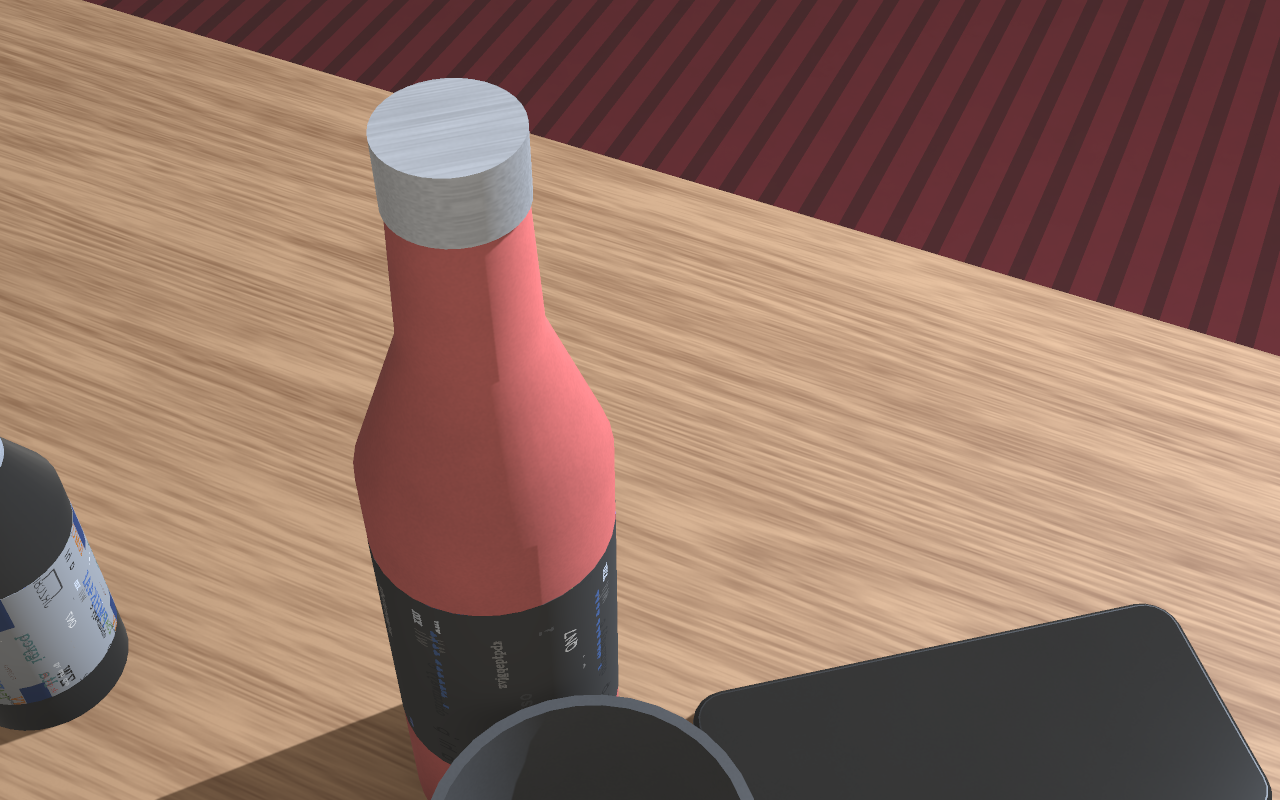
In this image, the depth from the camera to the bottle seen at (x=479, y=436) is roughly 32.0 centimeters.
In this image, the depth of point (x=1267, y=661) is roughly 47.8 centimeters.
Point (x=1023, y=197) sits 196.8 centimeters from the camera.
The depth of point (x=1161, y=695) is 46.1 centimeters.
